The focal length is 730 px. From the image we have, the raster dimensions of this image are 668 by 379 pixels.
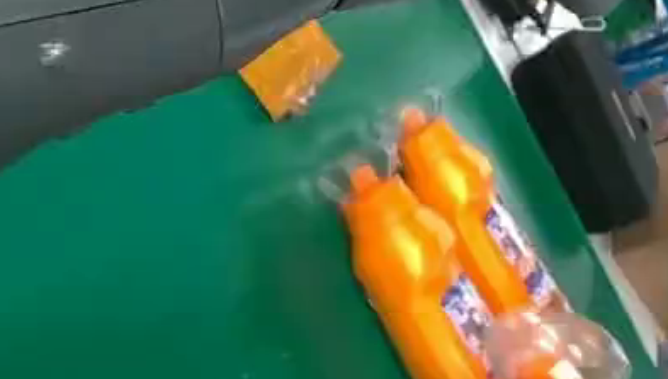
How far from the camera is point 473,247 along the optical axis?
52.9 centimetres

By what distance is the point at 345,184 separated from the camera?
52.5cm

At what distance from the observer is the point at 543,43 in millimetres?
963

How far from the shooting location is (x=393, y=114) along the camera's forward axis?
604mm

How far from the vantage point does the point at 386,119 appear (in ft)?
1.953
